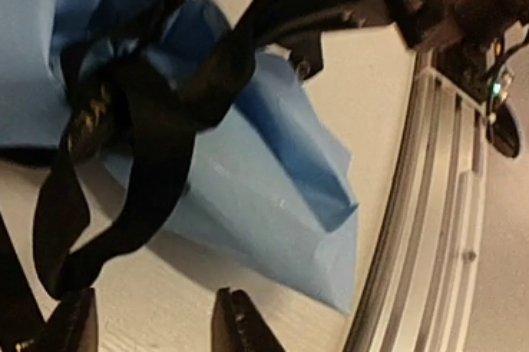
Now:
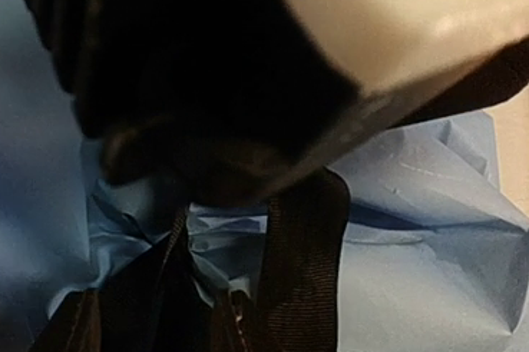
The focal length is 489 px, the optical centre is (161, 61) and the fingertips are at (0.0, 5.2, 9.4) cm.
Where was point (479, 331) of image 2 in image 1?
[302, 220]
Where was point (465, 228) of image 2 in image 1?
[309, 185]
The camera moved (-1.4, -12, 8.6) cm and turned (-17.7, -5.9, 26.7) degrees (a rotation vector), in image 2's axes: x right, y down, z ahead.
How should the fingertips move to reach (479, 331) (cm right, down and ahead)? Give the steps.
Match in image 1: (302, 220)
Lens distortion: too large to triangulate
Depth by eye ≈ 12.8 cm
Right of the camera ≈ 11.2 cm
Down from the camera ≈ 9.5 cm
Offset = (right, down, depth) - fingertips = (11.2, 9.5, 12.8) - (0.0, 5.2, 9.4) = (11.2, 4.3, 3.4) cm
Would closing now pinch that exact spot? no
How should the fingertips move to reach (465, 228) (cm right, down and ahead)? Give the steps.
Match in image 1: (309, 185)
Lens distortion: too large to triangulate
Depth by eye ≈ 15.0 cm
Right of the camera ≈ 11.3 cm
Down from the camera ≈ 6.2 cm
Offset = (right, down, depth) - fingertips = (11.3, 6.2, 15.0) - (0.0, 5.2, 9.4) = (11.3, 1.0, 5.6) cm
Would closing now pinch that exact spot? no
